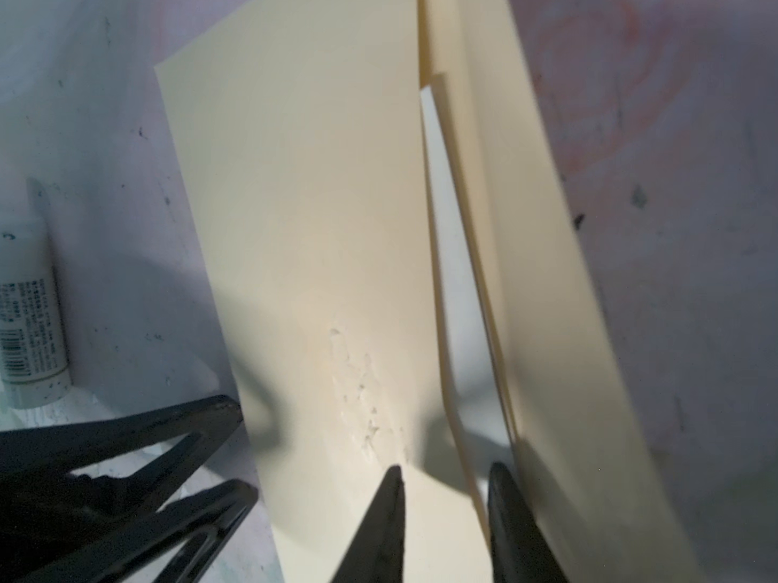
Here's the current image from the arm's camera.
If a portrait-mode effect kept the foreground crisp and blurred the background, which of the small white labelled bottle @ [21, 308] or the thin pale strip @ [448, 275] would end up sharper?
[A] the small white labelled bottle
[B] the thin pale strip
B

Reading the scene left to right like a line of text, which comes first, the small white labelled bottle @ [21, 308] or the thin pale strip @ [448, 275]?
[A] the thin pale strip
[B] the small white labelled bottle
B

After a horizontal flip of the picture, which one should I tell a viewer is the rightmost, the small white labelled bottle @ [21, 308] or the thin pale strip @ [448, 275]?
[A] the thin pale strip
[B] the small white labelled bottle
B

